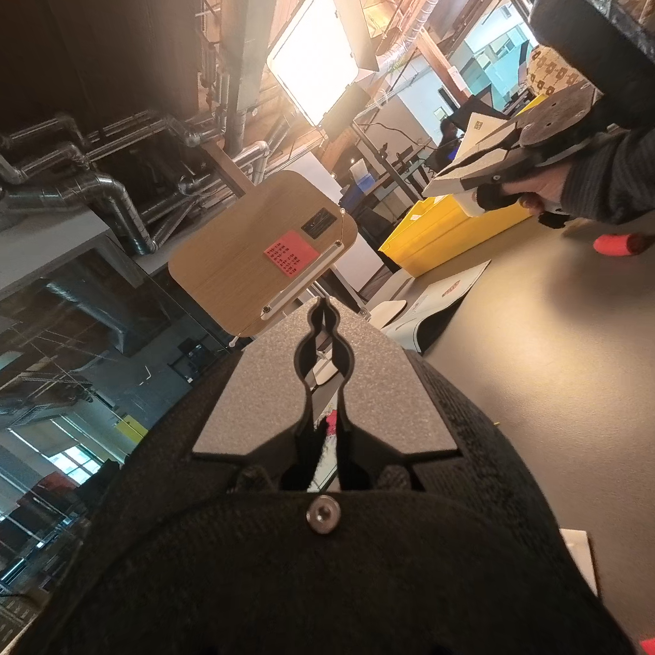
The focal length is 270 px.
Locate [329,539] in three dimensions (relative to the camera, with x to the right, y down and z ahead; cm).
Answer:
(0.0, 3.6, 4.7)

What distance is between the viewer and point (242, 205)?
1.852 ft

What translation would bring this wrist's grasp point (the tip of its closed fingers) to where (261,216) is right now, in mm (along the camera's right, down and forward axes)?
(-135, -212, 409)

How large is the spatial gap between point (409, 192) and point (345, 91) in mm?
379

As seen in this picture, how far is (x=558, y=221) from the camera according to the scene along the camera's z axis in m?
0.289

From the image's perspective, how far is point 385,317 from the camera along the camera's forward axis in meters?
0.523

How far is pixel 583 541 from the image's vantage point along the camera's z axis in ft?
0.345

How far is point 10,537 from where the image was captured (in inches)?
113.78

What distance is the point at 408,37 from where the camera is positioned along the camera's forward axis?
4.694 meters

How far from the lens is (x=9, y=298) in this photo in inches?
106.35

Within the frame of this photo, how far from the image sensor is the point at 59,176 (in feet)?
7.557

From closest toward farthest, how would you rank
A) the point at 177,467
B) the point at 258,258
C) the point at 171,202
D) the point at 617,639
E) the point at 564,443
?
the point at 617,639 < the point at 177,467 < the point at 564,443 < the point at 258,258 < the point at 171,202

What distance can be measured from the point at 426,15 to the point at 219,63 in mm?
4059

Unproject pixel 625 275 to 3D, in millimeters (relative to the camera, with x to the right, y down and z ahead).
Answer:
(207, -36, 191)

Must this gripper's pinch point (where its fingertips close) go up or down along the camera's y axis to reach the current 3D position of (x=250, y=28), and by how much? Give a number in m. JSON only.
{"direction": "up", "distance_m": 2.377}

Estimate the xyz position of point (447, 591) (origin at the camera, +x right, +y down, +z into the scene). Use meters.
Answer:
(0.018, 0.040, 0.042)

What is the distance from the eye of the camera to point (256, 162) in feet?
12.063

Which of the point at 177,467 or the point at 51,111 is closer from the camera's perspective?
the point at 177,467

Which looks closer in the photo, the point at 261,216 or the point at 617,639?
the point at 617,639

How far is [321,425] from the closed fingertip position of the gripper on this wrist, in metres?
0.239

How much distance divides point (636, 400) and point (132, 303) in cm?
553.2

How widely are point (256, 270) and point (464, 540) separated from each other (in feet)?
1.733

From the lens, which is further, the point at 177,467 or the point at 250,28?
the point at 250,28

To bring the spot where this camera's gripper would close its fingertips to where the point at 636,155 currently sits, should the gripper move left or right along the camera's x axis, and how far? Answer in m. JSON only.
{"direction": "right", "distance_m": 0.224}

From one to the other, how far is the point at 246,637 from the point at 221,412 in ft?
0.146

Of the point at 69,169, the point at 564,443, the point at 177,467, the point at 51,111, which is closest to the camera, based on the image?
the point at 177,467

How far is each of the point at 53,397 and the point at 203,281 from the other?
6.449 meters
